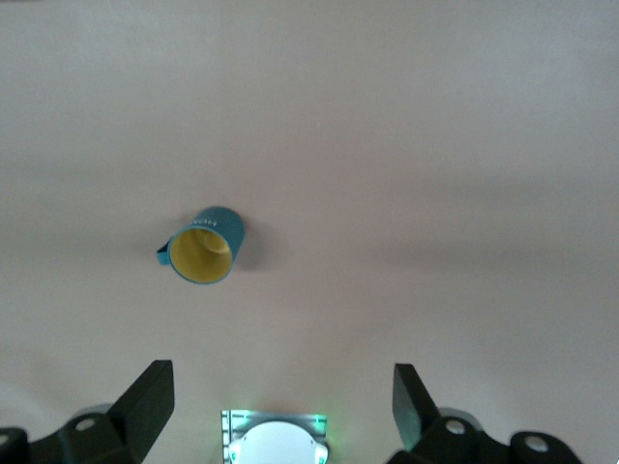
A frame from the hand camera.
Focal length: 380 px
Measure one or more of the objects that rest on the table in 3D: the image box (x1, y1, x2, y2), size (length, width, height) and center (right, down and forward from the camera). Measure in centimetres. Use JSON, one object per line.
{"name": "blue mug", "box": [157, 207, 245, 284], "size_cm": [9.2, 8.9, 9.4], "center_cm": [-13.7, 1.5, 51.8]}

